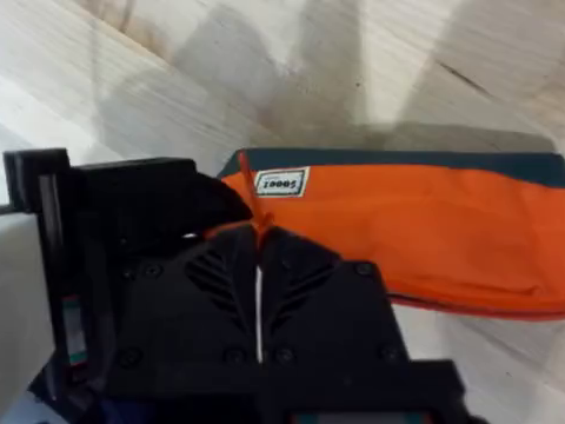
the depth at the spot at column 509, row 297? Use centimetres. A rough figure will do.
The camera is 20 centimetres from the spot at column 509, row 297.
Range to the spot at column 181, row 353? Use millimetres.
I'd say 122 millimetres.
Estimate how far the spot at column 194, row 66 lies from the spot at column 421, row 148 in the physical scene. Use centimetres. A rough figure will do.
Close to 16 centimetres.
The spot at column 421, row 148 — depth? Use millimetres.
Roughly 274 millimetres.
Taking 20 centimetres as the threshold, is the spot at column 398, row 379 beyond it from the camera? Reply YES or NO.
NO
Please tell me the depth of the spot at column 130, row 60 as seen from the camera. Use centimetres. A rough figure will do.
Maybe 31 centimetres.
